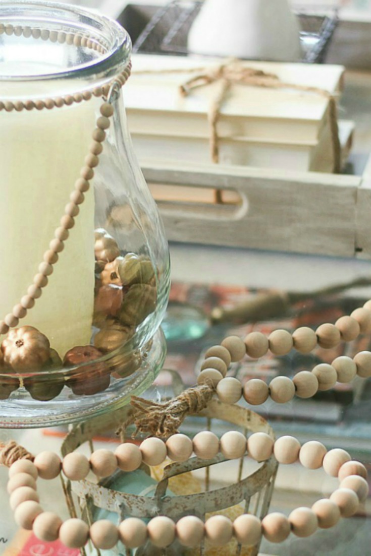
Estimate the distance that separates the stack of white book near column 241, row 116 and the wooden bead near column 161, row 531. A rough figure will do.
48 cm
Please check if the wooden bead near column 161, row 531's width goes beyond 5 cm.
no
The length of the stack of white book is what? A rough figure will do.
20 cm
